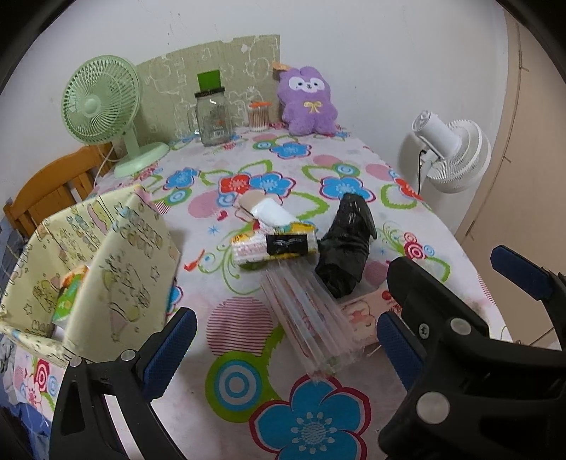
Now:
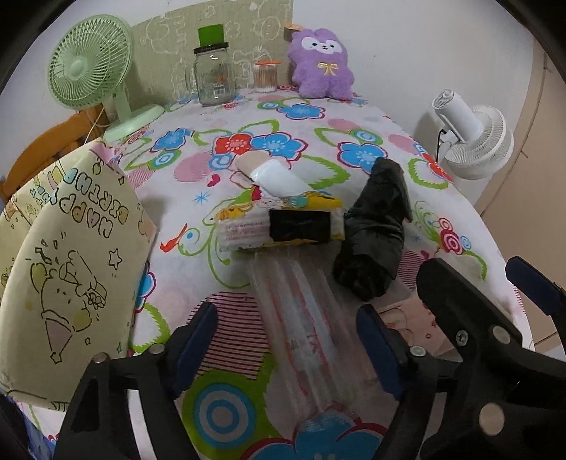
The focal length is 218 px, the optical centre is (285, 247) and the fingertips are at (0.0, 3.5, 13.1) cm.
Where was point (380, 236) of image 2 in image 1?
[346, 251]
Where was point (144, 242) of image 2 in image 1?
[172, 263]
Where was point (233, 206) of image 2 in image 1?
[241, 233]
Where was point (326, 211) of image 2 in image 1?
[304, 234]
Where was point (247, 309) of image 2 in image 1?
[254, 308]
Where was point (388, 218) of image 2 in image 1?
[353, 237]
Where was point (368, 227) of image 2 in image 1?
[338, 245]
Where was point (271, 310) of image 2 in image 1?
[275, 303]
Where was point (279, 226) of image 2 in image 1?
[272, 245]
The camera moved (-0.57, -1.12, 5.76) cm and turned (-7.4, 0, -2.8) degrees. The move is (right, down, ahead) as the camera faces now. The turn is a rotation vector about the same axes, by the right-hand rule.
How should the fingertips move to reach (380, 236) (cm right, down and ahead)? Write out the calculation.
Same point in image 1: (346, 251)
Lens distortion: too large to triangulate
Depth: about 12.6 cm
Right of the camera: about 5.9 cm
Down from the camera: about -0.6 cm
Offset = (right, down, depth) - fingertips = (5.9, -0.6, 12.6) - (0.0, 3.5, 13.1) = (5.9, -4.1, -0.5) cm
Would closing now pinch that exact spot? no
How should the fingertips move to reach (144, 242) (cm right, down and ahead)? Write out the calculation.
Same point in image 1: (172, 263)
Lens distortion: too large to triangulate
Depth: about 14.2 cm
Right of the camera: about -10.8 cm
Down from the camera: about -0.4 cm
Offset = (right, down, depth) - fingertips = (-10.8, -0.4, 14.2) - (0.0, 3.5, 13.1) = (-10.8, -3.9, 1.1) cm
Would closing now pinch that exact spot? no
